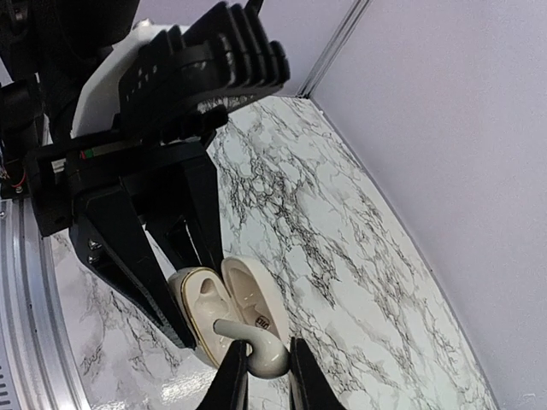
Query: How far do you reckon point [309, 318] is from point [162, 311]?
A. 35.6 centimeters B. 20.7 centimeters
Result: A. 35.6 centimeters
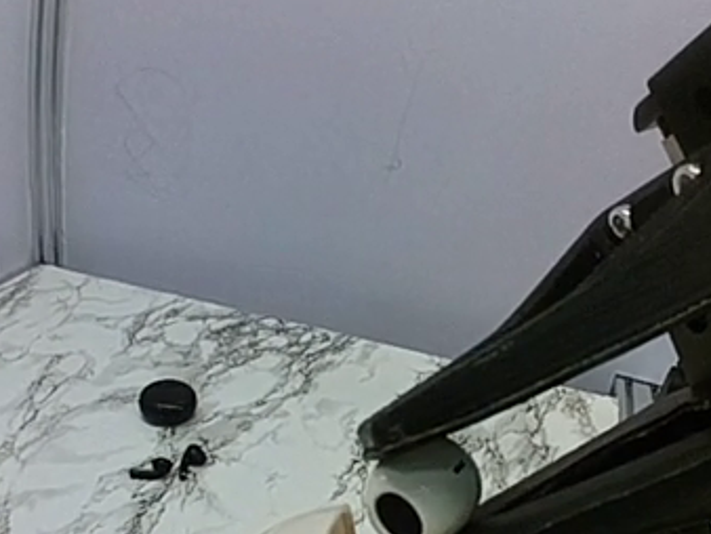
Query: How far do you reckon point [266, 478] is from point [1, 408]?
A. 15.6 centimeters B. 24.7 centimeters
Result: B. 24.7 centimeters
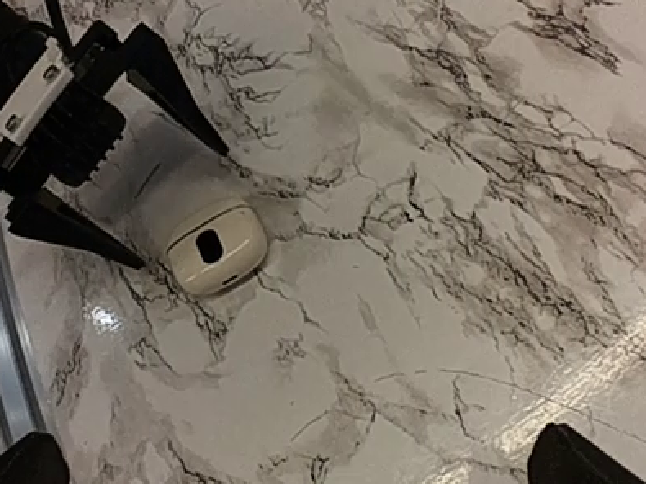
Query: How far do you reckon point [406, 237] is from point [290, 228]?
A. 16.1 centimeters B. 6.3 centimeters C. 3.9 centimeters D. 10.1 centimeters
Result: B. 6.3 centimeters
